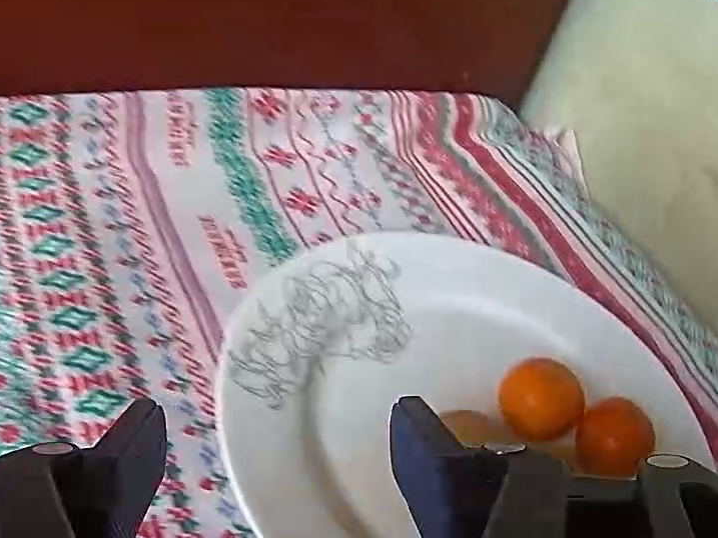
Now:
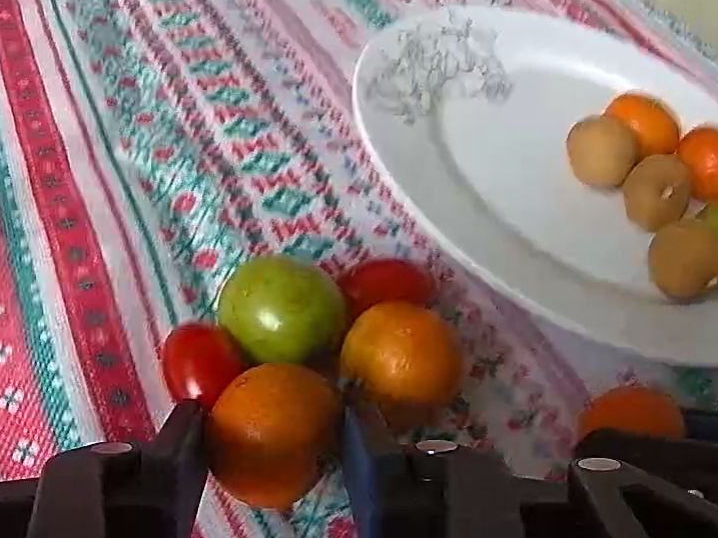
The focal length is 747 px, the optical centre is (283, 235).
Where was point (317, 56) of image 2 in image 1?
[195, 299]
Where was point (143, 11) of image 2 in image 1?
[15, 230]
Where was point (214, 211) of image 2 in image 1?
hidden
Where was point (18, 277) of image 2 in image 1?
out of view
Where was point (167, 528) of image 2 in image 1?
on the gripper
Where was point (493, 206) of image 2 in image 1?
[356, 506]
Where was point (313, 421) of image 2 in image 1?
out of view
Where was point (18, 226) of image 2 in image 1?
out of view
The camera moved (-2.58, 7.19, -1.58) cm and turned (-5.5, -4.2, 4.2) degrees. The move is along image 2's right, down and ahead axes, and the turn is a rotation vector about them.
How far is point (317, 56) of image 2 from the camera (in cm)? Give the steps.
Same point in image 1: (195, 299)
Lens distortion: small
With the camera's turn undone = (195, 299) rotated by (5.5, 4.2, -4.2) degrees = (253, 231)
Parallax in y = 231 - 56 = 175 px
Pixels from centre = 231 - 235 = -4 px
Depth = (focal length * move down - pixels from centre * move ahead) / parallax = (747 * 7.19 - (-4) * (-1.58)) / 175 = (5370.93 - 6.32) / 175 = 5364.61 / 175 = 30.7 cm
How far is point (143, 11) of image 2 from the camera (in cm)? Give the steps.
Same point in image 1: (15, 230)
Lens distortion: too large to triangulate
Depth ≈ 30.0 cm
